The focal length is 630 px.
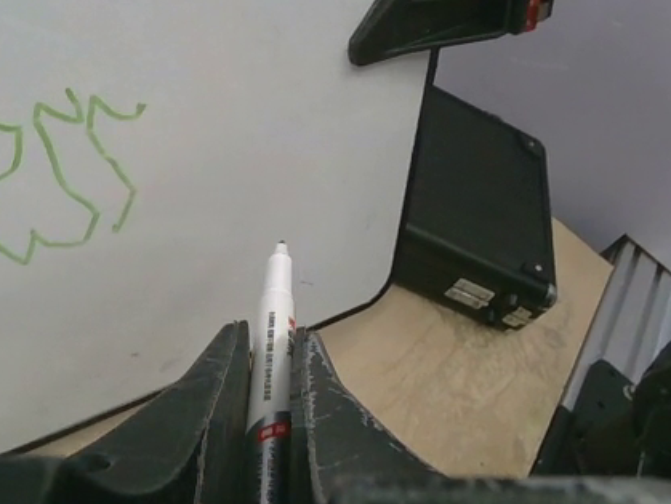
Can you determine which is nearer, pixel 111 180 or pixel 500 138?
pixel 111 180

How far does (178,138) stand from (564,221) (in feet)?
1.900

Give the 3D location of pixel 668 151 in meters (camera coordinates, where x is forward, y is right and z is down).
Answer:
(0.626, 0.328, -0.100)

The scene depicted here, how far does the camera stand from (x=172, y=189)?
0.257m

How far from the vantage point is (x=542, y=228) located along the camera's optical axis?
0.538 m

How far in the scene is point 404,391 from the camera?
0.455 meters

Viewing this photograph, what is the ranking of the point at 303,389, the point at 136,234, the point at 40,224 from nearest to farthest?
1. the point at 303,389
2. the point at 40,224
3. the point at 136,234

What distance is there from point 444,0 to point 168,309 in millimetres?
190

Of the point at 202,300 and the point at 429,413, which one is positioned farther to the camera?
the point at 429,413

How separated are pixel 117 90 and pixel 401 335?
321 mm

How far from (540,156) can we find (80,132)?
0.486 metres

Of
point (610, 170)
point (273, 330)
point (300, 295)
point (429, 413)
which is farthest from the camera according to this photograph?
point (610, 170)

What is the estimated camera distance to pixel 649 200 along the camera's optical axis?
664 mm

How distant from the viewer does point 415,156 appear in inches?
14.32

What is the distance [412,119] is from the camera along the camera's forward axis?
340mm

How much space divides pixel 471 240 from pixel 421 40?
23.2cm

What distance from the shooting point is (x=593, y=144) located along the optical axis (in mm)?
660

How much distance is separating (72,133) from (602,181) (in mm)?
599

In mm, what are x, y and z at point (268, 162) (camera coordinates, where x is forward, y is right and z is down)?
(285, -31, -41)

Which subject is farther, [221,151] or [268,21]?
[221,151]

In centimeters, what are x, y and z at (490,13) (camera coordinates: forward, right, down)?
(28.8, 7.1, -11.0)

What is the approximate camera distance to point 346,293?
1.304 ft

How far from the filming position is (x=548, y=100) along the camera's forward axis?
2.157ft
